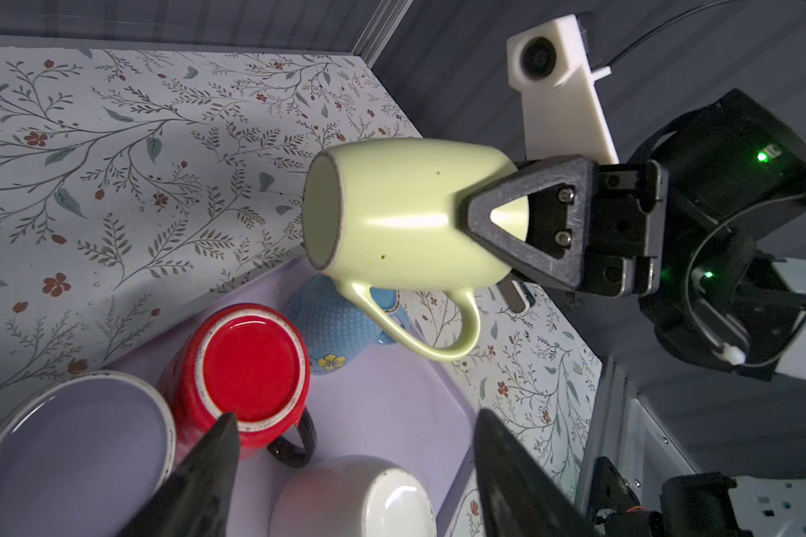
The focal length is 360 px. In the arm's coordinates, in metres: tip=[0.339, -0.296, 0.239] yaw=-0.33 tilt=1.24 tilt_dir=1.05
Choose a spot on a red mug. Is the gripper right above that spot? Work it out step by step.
Red mug: at (239, 370)
Spot straight below the gripper: (186, 517)
Error right in the picture: about -0.003 m
Error up in the picture: about 0.060 m
Picture right, in the arm's axes = (cos(yaw), sin(yaw)) = (cos(-0.33), sin(-0.33)) = (0.946, -0.324)
Picture up, in the arm's axes = (-sin(yaw), cos(yaw)) = (0.324, 0.946)
Move = error right * picture right + error up * picture up = -0.003 * (0.946, -0.324) + 0.060 * (0.324, 0.946) = (0.017, 0.058) m
New position = tip + move = (0.339, -0.296) + (0.017, 0.058) = (0.356, -0.238) m
Distance to move = sqrt(0.017^2 + 0.058^2) = 0.060 m
Lined up (within 0.02 m)? 0.060 >= 0.02, so no
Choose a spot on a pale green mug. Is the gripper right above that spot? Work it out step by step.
Pale green mug: at (385, 190)
Spot straight below the gripper: (186, 517)
Error right in the picture: about 0.017 m
Error up in the picture: about 0.093 m
Picture right, in the arm's axes = (cos(yaw), sin(yaw)) = (cos(-0.33), sin(-0.33)) = (0.946, -0.324)
Picture up, in the arm's axes = (-sin(yaw), cos(yaw)) = (0.324, 0.946)
Move = error right * picture right + error up * picture up = 0.017 * (0.946, -0.324) + 0.093 * (0.324, 0.946) = (0.046, 0.082) m
New position = tip + move = (0.339, -0.296) + (0.046, 0.082) = (0.385, -0.214) m
Distance to move = sqrt(0.046^2 + 0.082^2) = 0.094 m
Lined up (within 0.02 m)? 0.094 >= 0.02, so no
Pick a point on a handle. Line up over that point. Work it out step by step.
Handle: at (353, 290)
Spot straight below the gripper: (186, 517)
Error right in the picture: about 0.024 m
Error up in the picture: about 0.071 m
Picture right, in the arm's axes = (cos(yaw), sin(yaw)) = (cos(-0.33), sin(-0.33)) = (0.946, -0.324)
Picture up, in the arm's axes = (-sin(yaw), cos(yaw)) = (0.324, 0.946)
Move = error right * picture right + error up * picture up = 0.024 * (0.946, -0.324) + 0.071 * (0.324, 0.946) = (0.046, 0.059) m
New position = tip + move = (0.339, -0.296) + (0.046, 0.059) = (0.385, -0.237) m
Distance to move = sqrt(0.046^2 + 0.059^2) = 0.075 m
Lined up before moving (within 0.02 m)? 0.075 >= 0.02, so no
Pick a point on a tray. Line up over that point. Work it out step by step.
Tray: at (389, 408)
Spot straight below the gripper: (186, 517)
Error right in the picture: about 0.168 m
Error up in the picture: about 0.085 m
Picture right, in the arm's axes = (cos(yaw), sin(yaw)) = (cos(-0.33), sin(-0.33)) = (0.946, -0.324)
Picture up, in the arm's axes = (-sin(yaw), cos(yaw)) = (0.324, 0.946)
Move = error right * picture right + error up * picture up = 0.168 * (0.946, -0.324) + 0.085 * (0.324, 0.946) = (0.186, 0.026) m
New position = tip + move = (0.339, -0.296) + (0.186, 0.026) = (0.525, -0.270) m
Distance to move = sqrt(0.186^2 + 0.026^2) = 0.188 m
Lined up before moving (within 0.02 m)? 0.188 >= 0.02, so no
